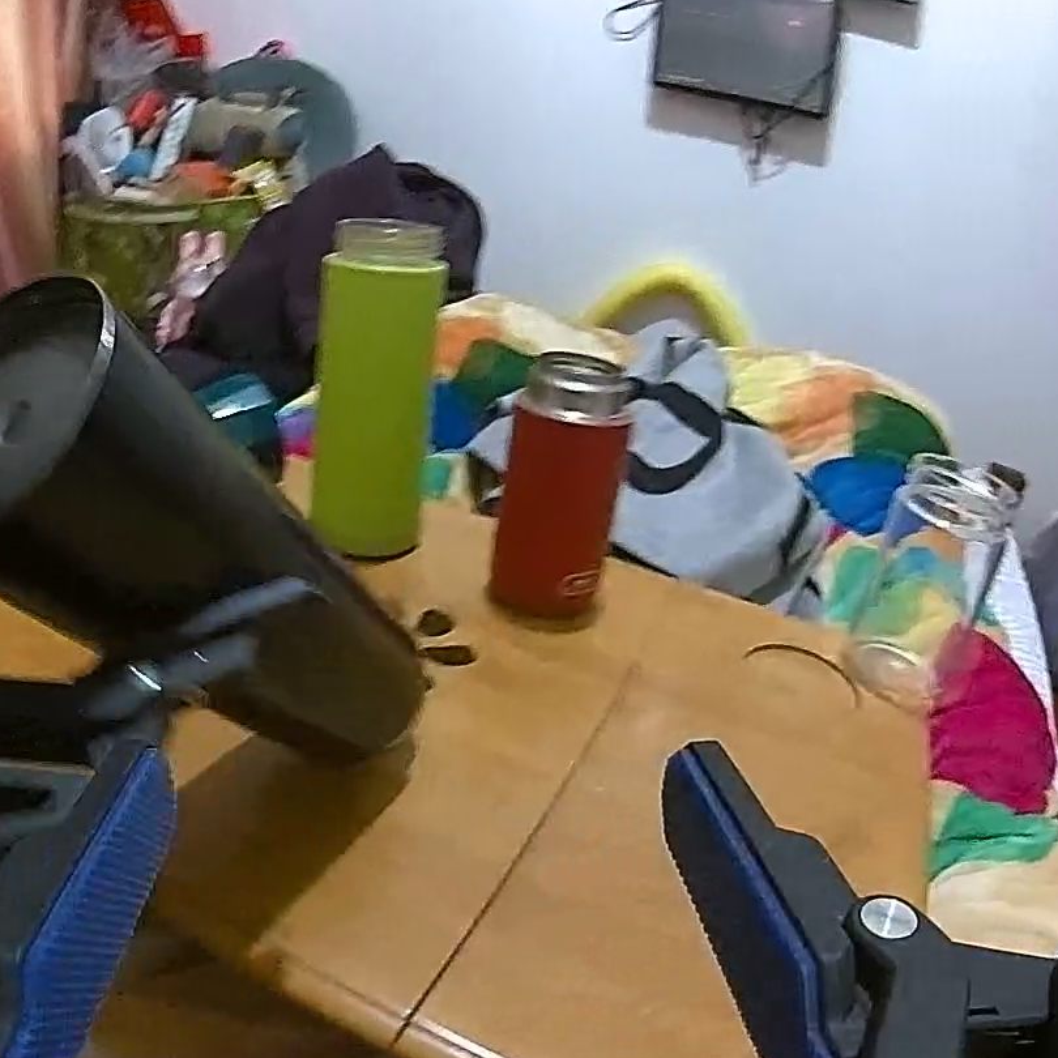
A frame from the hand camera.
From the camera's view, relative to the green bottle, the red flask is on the right.
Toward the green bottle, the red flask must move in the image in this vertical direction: up.
